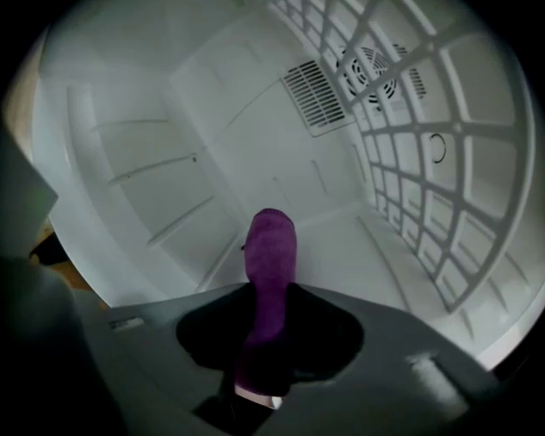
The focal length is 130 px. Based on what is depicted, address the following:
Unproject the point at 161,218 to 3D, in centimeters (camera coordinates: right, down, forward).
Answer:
(-10.5, 0.1, 10.1)

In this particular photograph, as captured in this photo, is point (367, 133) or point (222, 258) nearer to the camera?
point (367, 133)

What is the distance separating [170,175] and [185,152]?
0.163 feet

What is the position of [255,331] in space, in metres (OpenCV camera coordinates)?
(-0.014, 0.091, 0.085)

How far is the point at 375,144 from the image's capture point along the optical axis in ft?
0.32

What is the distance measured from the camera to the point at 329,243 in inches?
6.13

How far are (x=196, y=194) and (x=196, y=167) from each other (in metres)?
0.04

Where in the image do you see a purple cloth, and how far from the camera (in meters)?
[272,252], 0.104 meters

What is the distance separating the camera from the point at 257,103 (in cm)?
14.0

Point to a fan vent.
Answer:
[374,66]

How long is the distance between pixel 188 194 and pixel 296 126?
16.2 cm

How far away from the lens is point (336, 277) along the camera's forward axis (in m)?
0.12

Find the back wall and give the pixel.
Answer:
[211,126]

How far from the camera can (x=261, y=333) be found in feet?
0.27

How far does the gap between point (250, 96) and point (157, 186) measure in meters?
0.16

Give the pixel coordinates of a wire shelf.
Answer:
(442, 169)

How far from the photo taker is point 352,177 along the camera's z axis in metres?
0.16

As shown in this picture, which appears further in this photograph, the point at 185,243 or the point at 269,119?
the point at 269,119

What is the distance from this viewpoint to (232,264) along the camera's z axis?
16.9cm

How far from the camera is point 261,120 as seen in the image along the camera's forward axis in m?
0.15

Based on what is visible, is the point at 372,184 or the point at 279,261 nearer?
the point at 279,261
